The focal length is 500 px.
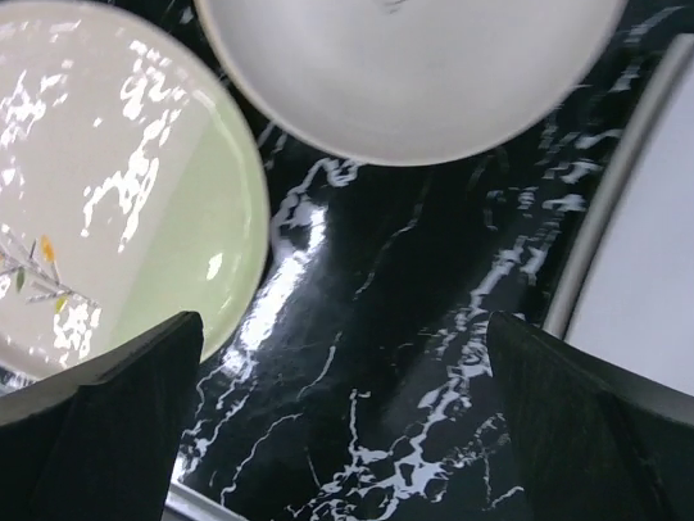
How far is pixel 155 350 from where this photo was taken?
0.114 m

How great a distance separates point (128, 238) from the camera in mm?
288

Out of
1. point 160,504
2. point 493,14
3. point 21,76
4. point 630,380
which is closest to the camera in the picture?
point 630,380

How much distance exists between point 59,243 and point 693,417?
310 mm

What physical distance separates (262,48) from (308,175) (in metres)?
0.071

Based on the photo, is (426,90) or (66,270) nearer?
(426,90)

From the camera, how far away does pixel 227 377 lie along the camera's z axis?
314 millimetres

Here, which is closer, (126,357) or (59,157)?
(126,357)

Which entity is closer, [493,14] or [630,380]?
[630,380]

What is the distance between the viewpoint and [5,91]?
0.890 feet

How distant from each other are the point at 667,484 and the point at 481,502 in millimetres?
297

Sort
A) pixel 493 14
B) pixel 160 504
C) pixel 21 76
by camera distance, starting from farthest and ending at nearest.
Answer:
pixel 21 76 > pixel 493 14 > pixel 160 504

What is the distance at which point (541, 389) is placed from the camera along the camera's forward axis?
10.8 centimetres

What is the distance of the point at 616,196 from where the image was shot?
0.258m

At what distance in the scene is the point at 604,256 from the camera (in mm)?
262

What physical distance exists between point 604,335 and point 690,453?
23.1 centimetres

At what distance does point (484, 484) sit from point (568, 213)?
18.2cm

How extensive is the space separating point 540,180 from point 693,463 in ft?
0.794

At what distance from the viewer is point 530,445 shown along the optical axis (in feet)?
0.379

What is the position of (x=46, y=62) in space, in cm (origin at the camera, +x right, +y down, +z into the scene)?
(-16.1, -10.6, 26.6)

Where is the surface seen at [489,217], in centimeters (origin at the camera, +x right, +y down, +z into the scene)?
(8.2, -2.5, 28.8)

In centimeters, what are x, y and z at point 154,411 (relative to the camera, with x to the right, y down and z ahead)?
(-4.3, 3.4, 11.3)

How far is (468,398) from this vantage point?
31.3cm
